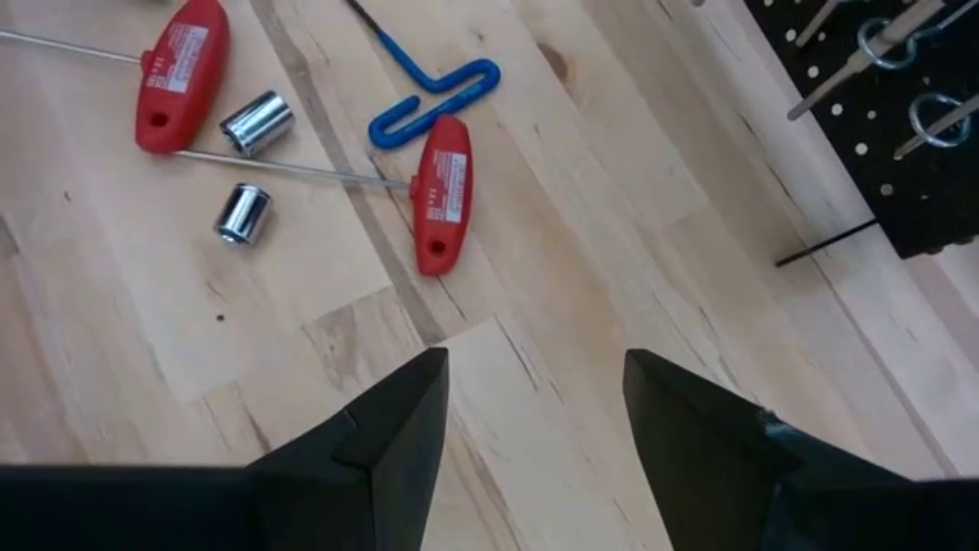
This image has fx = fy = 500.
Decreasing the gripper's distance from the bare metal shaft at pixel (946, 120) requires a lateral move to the right.
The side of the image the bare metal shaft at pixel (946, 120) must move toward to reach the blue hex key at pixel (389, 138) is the left.
